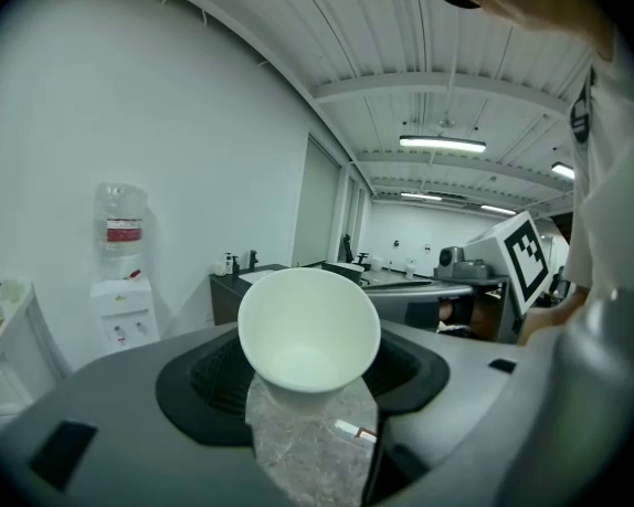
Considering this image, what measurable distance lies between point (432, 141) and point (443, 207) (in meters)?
3.479

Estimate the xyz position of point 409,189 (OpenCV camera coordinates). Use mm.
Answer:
(2562, -1734, 4125)

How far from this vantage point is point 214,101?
802 mm

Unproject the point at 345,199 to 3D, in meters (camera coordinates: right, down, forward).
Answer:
(0.596, -1.126, 3.355)

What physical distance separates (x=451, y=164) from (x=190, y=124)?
12.140ft

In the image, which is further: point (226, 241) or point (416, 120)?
point (416, 120)

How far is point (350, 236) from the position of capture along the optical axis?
4291 mm

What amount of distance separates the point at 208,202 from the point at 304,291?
126.1 cm

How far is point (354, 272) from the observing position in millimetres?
2506

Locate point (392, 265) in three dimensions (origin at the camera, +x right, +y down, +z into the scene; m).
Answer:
(2.450, 0.406, 5.194)

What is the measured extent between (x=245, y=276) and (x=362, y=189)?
4186mm

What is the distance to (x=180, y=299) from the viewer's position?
94.6 centimetres

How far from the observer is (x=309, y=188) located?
2.414m

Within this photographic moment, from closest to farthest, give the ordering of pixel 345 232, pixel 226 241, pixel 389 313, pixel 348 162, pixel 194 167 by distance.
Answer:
1. pixel 389 313
2. pixel 194 167
3. pixel 226 241
4. pixel 348 162
5. pixel 345 232

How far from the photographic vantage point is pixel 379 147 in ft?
8.889

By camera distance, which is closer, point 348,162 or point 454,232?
point 348,162

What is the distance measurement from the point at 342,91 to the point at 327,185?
166.3 cm

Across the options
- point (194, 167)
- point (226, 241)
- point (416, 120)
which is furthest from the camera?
point (416, 120)

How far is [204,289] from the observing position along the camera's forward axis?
3.657ft

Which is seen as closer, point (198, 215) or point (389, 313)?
point (389, 313)

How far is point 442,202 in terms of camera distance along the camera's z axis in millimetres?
4112

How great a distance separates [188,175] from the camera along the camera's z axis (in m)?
0.838

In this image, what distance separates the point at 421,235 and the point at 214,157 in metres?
5.433
